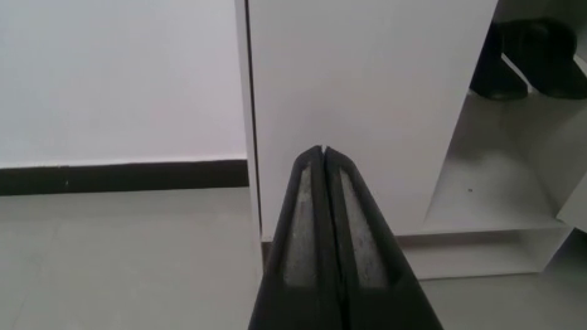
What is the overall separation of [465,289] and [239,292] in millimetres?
407

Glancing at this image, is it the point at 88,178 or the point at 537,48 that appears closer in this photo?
the point at 537,48

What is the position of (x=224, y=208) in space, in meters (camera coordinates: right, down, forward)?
(-0.145, 0.092, 0.863)

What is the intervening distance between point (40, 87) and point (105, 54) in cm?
14.6

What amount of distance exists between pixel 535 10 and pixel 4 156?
3.411 ft

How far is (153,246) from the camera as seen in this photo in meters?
0.79

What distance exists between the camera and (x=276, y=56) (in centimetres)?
41.3

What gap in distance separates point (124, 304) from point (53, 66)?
1.421 ft

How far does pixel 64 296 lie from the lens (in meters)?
0.71

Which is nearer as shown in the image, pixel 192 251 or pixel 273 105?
pixel 273 105

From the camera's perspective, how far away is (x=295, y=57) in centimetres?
41.7

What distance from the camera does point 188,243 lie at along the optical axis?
0.80 metres

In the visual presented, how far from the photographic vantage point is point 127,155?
85.1 centimetres

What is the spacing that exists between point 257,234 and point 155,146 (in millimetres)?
367

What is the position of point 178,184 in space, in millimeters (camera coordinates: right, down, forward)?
(-251, 43, 892)

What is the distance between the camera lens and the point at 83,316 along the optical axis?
688mm

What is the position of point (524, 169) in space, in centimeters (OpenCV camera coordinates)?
(42.5, 0.9, 76.0)

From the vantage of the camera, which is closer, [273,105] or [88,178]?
[273,105]

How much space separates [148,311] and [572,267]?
79.3cm

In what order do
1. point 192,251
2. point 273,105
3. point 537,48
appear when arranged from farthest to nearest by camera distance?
point 192,251, point 537,48, point 273,105

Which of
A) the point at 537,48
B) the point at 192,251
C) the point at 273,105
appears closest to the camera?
the point at 273,105

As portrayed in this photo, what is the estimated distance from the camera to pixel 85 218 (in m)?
0.84

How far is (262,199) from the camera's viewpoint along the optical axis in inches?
21.31
